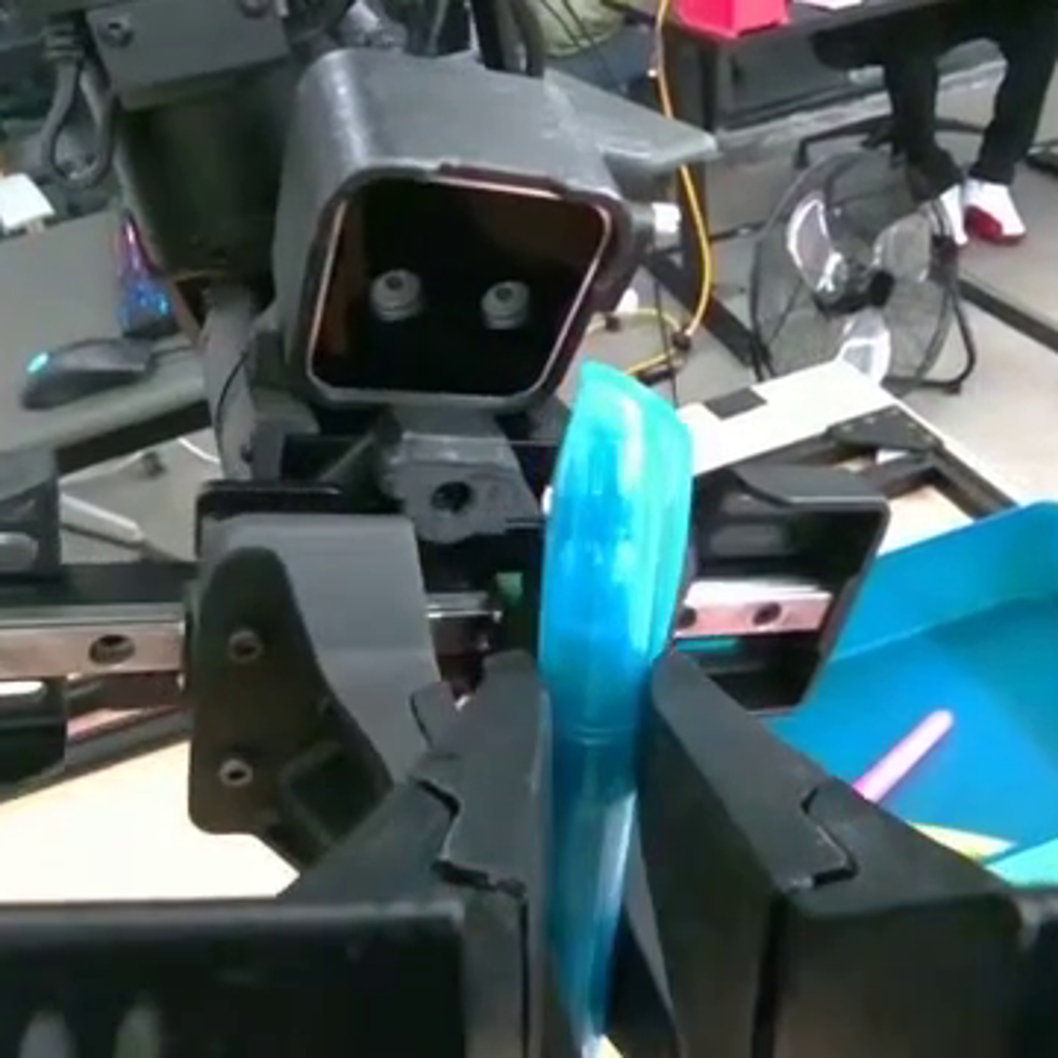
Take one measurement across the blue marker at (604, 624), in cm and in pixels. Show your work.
Physical size ≈ 6.5 cm
Edges: (557, 984), (637, 384)
Size in the image = sqrt((637 - 557)^2 + (984 - 384)^2) = 605 px
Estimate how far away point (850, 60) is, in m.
2.541
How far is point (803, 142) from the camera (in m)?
3.483
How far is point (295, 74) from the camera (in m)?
0.186
